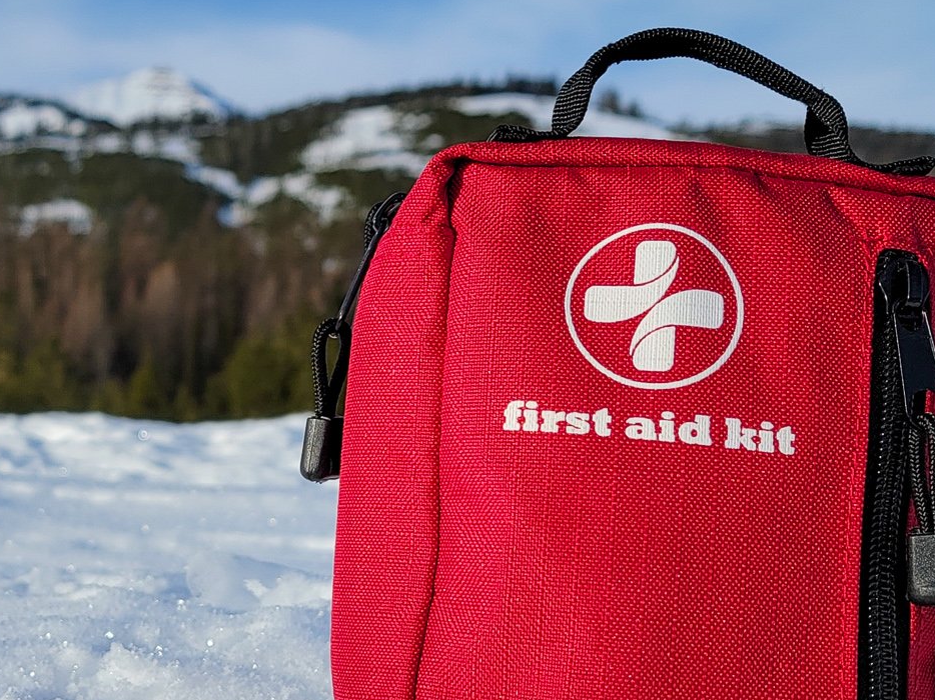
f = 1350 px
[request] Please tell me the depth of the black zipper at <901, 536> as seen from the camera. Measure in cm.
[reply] 30.7 centimetres
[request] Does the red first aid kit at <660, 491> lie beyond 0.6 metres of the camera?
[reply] No
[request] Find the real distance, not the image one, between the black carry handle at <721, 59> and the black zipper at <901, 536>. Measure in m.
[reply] 0.130 metres
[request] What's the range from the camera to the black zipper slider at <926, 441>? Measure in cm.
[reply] 30.2 centimetres
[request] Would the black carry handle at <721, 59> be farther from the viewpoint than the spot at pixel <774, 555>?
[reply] Yes
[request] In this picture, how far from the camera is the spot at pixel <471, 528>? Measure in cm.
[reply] 31.8 centimetres
